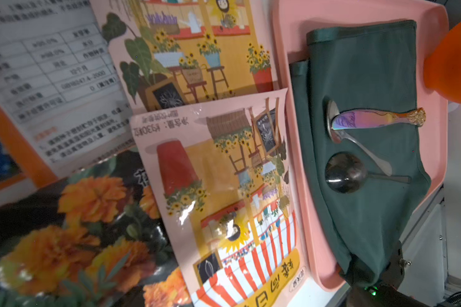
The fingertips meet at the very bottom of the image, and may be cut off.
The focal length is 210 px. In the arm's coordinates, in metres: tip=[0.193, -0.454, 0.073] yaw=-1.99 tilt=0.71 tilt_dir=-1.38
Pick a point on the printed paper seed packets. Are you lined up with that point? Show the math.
Printed paper seed packets: pixel (229, 213)
Going straight down, the gripper lands at: (203, 254)
Error right in the picture ≈ 0.019 m
Error up in the picture ≈ 0.022 m
Picture right, in the arm's axes = (cos(yaw), sin(yaw)) = (cos(-1.99), sin(-1.99)) = (-0.407, -0.913)
Picture up, in the arm's axes = (-sin(yaw), cos(yaw)) = (0.913, -0.407)
Move = error right × picture right + error up × picture up = 0.019 × (-0.407, -0.913) + 0.022 × (0.913, -0.407) = (0.012, -0.026) m
New position = tip + move = (0.193, -0.454) + (0.012, -0.026) = (0.205, -0.480) m
Length of the move = √(0.012² + (-0.026)²) = 0.029 m
Lined up (within 0.02 m)? 0.029 ≥ 0.02, so no
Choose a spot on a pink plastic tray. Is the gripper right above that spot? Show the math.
Pink plastic tray: pixel (291, 26)
Going straight down, the gripper lands at: (203, 254)
Error right in the picture ≈ 0.078 m
Error up in the picture ≈ 0.154 m
Picture right, in the arm's axes = (cos(yaw), sin(yaw)) = (cos(-1.99), sin(-1.99)) = (-0.407, -0.913)
Picture up, in the arm's axes = (-sin(yaw), cos(yaw)) = (0.913, -0.407)
Move = error right × picture right + error up × picture up = 0.078 × (-0.407, -0.913) + 0.154 × (0.913, -0.407) = (0.109, -0.134) m
New position = tip + move = (0.193, -0.454) + (0.109, -0.134) = (0.302, -0.588) m
Length of the move = √(0.109² + (-0.134)²) = 0.173 m
Lined up (within 0.02 m)? 0.173 ≥ 0.02, so no
